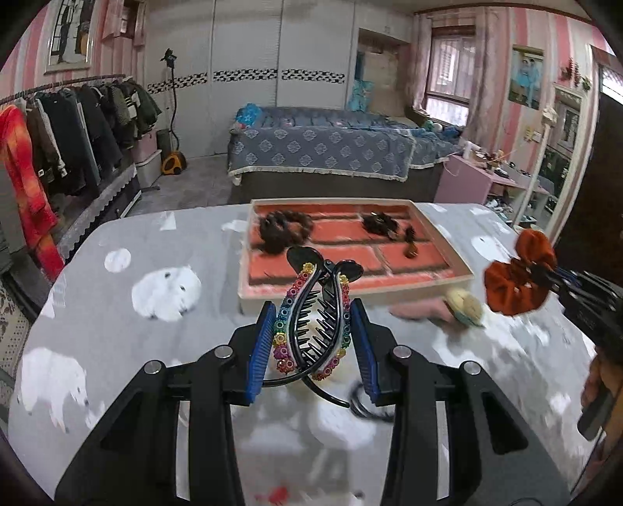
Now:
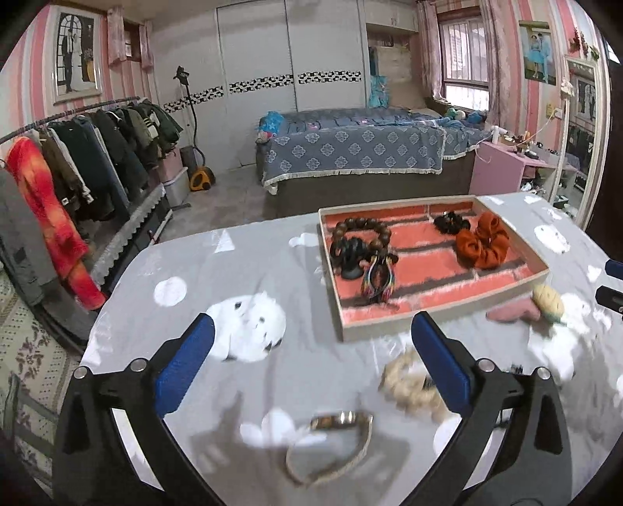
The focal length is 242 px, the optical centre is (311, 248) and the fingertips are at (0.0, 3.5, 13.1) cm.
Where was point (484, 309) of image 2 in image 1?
[389, 304]
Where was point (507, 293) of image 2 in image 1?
[417, 291]
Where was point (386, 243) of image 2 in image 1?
[306, 234]
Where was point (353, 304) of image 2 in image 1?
[262, 283]
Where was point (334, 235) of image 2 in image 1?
[262, 223]
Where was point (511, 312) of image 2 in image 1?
[416, 310]
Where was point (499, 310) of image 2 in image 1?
[404, 307]
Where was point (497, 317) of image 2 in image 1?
[400, 312]
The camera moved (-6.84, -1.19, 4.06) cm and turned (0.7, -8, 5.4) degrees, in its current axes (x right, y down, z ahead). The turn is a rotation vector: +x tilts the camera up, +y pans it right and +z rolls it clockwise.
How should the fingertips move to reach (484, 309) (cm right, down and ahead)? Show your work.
In image 1: (389, 304)
Lens distortion: too large to triangulate
Depth by eye ≈ 23.5 cm
Right of the camera ≈ 21.5 cm
Down from the camera ≈ 7.6 cm
Offset = (right, down, depth) − fingertips = (21.5, 7.6, 23.5) − (0.0, 3.5, 13.1) = (21.5, 4.1, 10.4) cm
Would closing now pinch that exact spot? no
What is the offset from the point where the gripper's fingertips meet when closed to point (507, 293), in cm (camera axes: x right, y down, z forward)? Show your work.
In image 1: (417, 291)
Lens distortion: too large to triangulate
Depth by eye ≈ 22.2 cm
Right of the camera ≈ 24.4 cm
Down from the camera ≈ 5.6 cm
Offset = (right, down, depth) − fingertips = (24.4, 5.6, 22.2) − (0.0, 3.5, 13.1) = (24.4, 2.1, 9.1) cm
Would closing now pinch that exact spot? no
